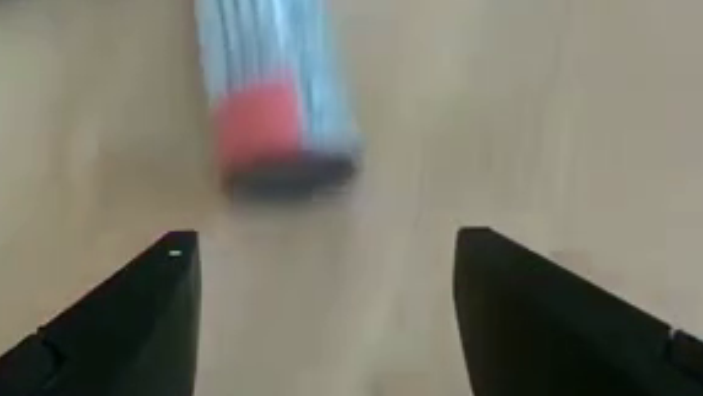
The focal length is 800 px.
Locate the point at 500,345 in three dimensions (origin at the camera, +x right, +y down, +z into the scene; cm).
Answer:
(1.7, 1.7, 9.5)

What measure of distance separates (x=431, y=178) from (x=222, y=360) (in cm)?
7.2

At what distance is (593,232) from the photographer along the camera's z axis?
0.22 metres

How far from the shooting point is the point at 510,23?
23.7 cm

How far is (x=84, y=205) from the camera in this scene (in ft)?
0.66

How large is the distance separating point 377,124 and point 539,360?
0.460 ft

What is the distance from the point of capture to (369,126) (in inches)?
8.65

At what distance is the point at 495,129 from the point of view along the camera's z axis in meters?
0.22

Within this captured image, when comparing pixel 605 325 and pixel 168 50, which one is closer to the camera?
pixel 605 325

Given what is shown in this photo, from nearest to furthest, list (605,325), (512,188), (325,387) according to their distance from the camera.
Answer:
(605,325) < (325,387) < (512,188)

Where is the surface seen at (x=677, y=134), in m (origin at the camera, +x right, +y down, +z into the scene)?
(0.089, -0.018, 0.229)

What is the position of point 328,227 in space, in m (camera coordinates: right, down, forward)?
(-0.006, 0.007, 0.208)

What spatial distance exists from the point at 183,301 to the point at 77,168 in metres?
0.13

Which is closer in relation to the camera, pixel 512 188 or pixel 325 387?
pixel 325 387

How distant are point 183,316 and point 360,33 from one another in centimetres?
15.7

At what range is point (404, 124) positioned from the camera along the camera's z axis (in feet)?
0.73

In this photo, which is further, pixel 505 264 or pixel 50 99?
pixel 50 99

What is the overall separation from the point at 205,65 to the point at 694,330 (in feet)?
0.45

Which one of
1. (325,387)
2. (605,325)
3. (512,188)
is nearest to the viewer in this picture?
(605,325)

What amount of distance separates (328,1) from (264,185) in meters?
0.07

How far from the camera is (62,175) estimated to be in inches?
8.07

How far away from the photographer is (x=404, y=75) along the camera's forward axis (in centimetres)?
22.7

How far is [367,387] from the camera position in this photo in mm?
194
